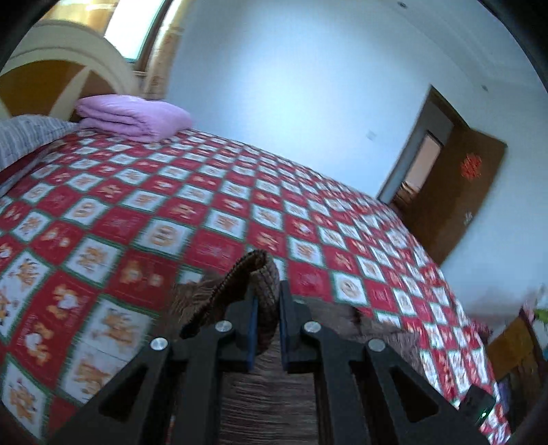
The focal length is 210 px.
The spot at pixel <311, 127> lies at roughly 1821 mm from the camera.
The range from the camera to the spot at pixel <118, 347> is 173 mm.
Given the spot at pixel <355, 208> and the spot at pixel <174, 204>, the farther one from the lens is the spot at pixel <355, 208>.
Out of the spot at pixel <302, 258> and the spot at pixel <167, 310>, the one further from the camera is the spot at pixel <302, 258>.
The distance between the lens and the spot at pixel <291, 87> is 1600 mm.
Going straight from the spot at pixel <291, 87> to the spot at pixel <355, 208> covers 1427 mm.
